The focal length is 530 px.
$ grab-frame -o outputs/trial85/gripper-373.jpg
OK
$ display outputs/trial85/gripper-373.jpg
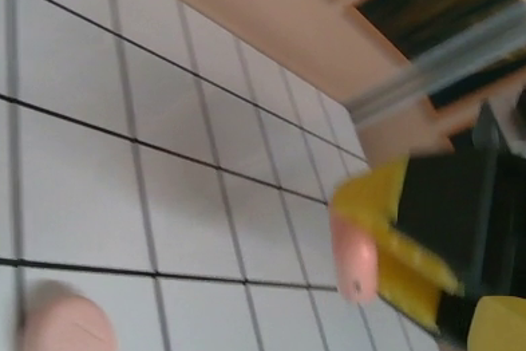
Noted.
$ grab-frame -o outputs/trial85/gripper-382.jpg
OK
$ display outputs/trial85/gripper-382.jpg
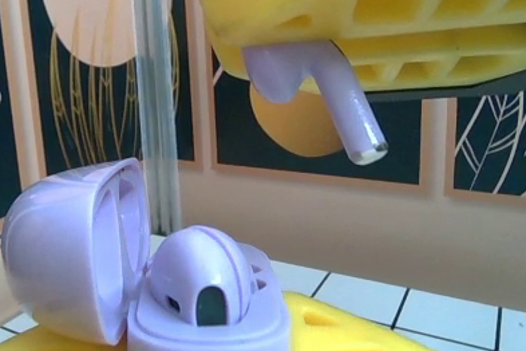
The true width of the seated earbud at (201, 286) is 0.5 inches.
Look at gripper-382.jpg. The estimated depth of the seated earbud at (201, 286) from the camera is 2.4 inches.
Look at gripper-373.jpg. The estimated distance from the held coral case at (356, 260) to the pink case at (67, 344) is 5.5 inches.
